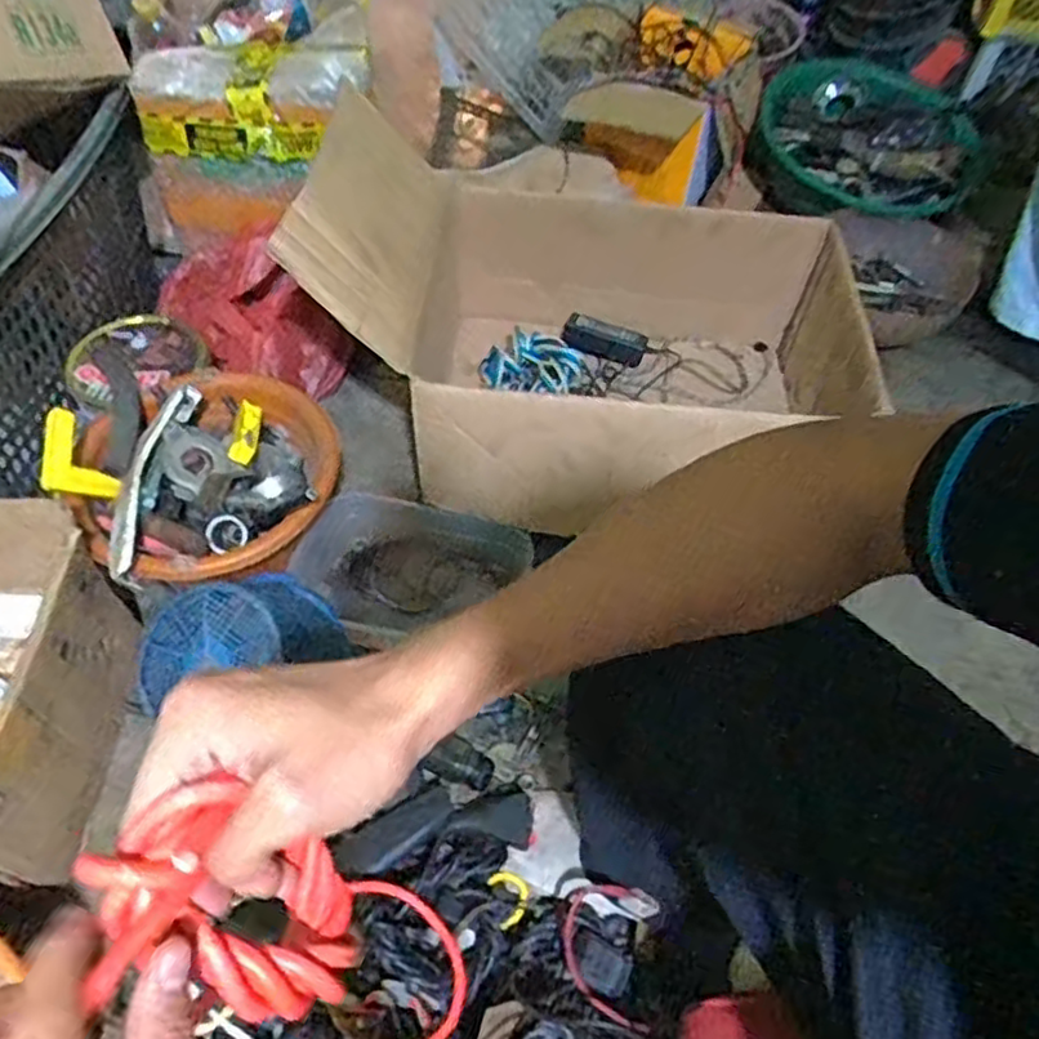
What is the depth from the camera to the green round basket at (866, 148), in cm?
133.2
